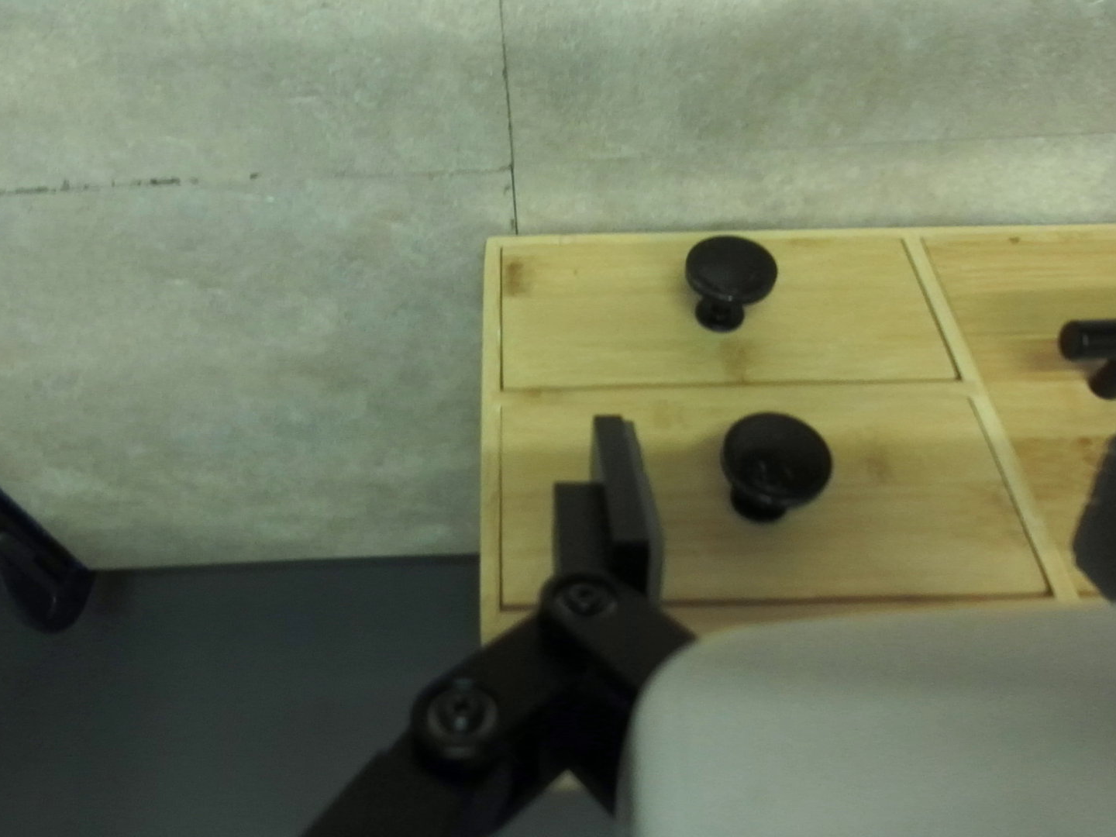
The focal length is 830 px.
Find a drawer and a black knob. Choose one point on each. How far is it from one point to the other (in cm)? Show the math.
Drawer: at (600, 329), depth ≈ 29.4 cm
Black knob: at (729, 263), depth ≈ 28.0 cm
Offset across the image ≈ 4.7 cm
Depth offset = 29.4 - 28.0 = 1.4 cm
Distance = sqrt(offset across the image^2 + depth offset^2) = sqrt(4.7^2 + 1.4^2) = 4.9 cm
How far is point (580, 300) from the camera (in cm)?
30.3
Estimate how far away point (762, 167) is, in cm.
30.5
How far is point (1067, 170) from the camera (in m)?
0.310
